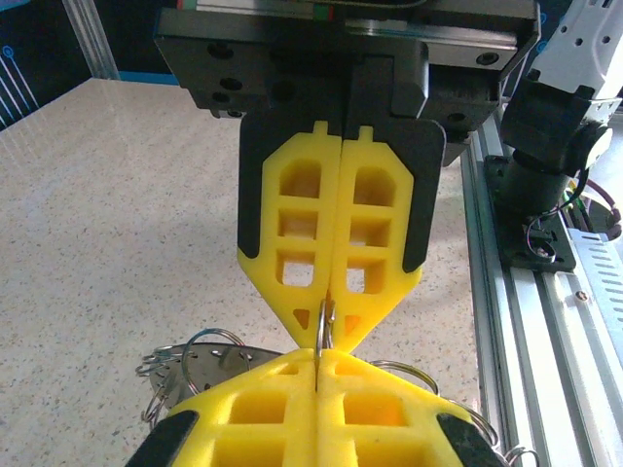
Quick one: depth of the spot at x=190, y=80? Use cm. 11.3 centimeters
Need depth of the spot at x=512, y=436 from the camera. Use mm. 264 millimeters
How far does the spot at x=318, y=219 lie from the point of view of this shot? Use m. 0.101 meters
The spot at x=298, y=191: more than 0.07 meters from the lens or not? yep
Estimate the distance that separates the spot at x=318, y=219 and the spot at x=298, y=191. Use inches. 0.6 inches
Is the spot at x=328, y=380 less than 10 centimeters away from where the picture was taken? yep
